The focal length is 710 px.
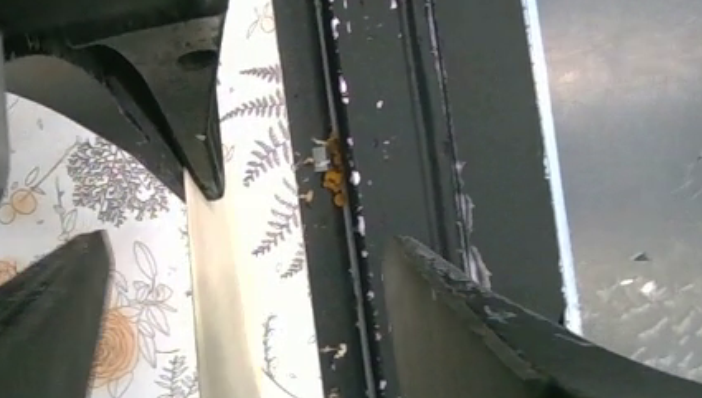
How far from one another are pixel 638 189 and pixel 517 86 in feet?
0.332

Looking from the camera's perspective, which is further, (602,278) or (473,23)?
(602,278)

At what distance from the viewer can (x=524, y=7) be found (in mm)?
429

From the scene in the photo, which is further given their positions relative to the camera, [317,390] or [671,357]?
[671,357]

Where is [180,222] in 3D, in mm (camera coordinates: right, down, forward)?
(-88, 12, 360)

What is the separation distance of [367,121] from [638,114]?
17.7cm

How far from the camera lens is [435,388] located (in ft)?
0.381

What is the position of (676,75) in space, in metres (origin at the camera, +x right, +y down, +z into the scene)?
(0.200, -0.078, 0.468)

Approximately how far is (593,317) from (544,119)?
0.120m

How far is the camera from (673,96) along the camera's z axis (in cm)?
46.7

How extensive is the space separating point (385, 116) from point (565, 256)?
0.450ft

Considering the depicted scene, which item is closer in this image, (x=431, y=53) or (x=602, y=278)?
(x=431, y=53)

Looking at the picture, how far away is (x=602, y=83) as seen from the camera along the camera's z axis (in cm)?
44.8

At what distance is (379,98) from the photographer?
1.302 ft

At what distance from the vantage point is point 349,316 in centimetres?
39.8

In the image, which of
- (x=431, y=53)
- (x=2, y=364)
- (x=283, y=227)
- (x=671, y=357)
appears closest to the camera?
(x=2, y=364)

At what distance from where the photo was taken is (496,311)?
10.7cm

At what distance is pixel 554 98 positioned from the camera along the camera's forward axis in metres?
0.435

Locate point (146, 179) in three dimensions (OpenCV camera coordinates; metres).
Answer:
(-0.104, -0.010, 0.350)

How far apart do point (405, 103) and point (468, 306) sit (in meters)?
0.303

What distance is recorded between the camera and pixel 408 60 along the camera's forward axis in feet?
1.323

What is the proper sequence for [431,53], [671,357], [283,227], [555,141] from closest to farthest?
[283,227] < [431,53] < [555,141] < [671,357]

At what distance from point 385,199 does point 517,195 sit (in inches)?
3.19
